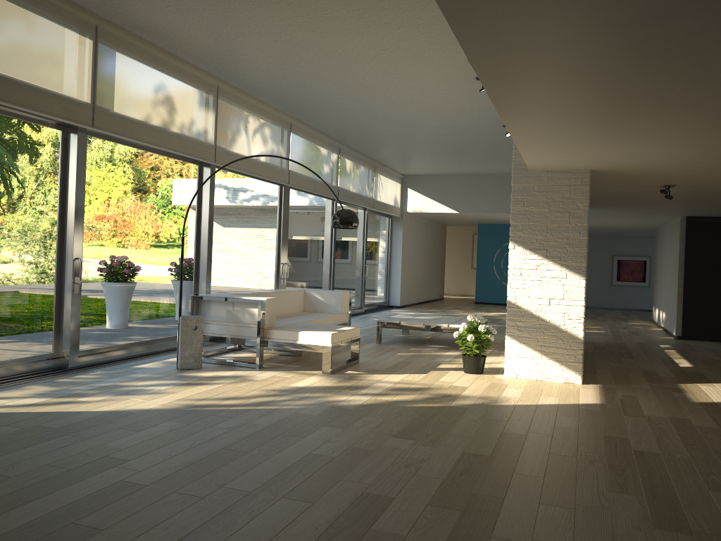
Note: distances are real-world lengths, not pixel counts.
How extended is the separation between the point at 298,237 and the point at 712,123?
644 cm

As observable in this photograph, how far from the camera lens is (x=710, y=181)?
6096mm

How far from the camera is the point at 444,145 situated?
1054 centimetres

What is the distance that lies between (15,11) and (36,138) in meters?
0.98

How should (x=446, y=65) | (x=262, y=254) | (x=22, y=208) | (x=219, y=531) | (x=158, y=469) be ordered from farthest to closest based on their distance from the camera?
1. (x=262, y=254)
2. (x=446, y=65)
3. (x=22, y=208)
4. (x=158, y=469)
5. (x=219, y=531)

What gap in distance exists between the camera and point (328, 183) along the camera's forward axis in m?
10.2

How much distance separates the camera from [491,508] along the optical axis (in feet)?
8.81

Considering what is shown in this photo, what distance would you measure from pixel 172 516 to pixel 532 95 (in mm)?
2649

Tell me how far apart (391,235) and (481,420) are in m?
10.3

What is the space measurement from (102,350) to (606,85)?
4.79 m

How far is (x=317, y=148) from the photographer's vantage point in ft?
32.0

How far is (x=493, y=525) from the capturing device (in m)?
2.51

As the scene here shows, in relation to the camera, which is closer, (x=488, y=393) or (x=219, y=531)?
(x=219, y=531)

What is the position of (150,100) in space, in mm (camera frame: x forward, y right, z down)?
(6029, -2030, -1564)

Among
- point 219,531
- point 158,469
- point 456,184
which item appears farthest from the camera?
point 456,184

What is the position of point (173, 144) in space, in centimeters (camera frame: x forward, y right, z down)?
(639, -191, -121)

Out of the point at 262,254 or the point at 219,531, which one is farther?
the point at 262,254

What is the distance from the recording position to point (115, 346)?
19.4ft

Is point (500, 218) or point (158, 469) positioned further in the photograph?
point (500, 218)

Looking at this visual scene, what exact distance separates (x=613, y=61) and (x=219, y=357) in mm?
4838

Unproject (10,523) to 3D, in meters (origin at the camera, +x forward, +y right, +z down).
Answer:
(2.35, -1.32, 0.98)

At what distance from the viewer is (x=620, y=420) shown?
437cm

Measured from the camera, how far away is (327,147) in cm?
1013
